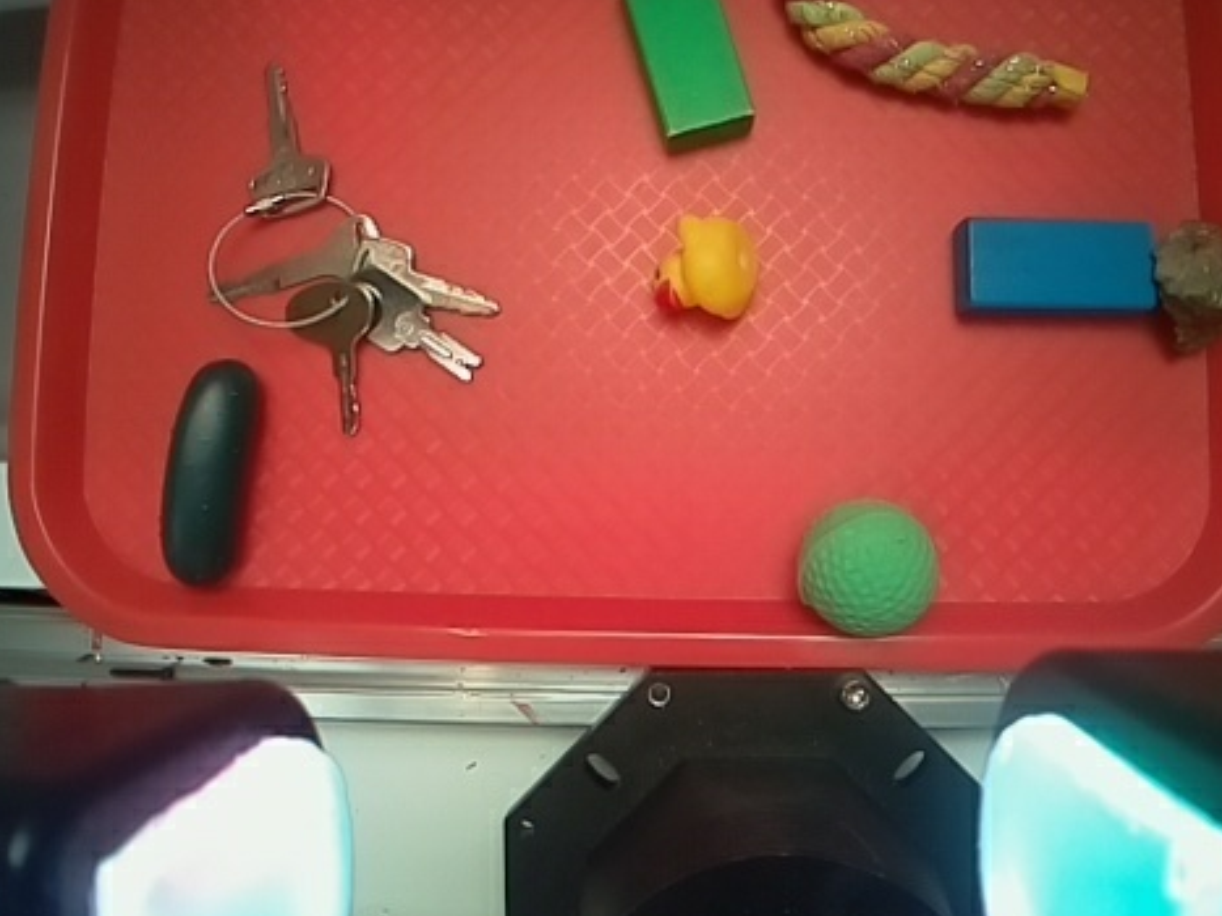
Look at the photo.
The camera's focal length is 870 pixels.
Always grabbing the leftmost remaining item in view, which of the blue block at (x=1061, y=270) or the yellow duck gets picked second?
the blue block
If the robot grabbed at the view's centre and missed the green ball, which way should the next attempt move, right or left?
right
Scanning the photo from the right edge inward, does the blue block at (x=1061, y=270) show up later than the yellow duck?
no
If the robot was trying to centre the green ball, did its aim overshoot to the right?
no
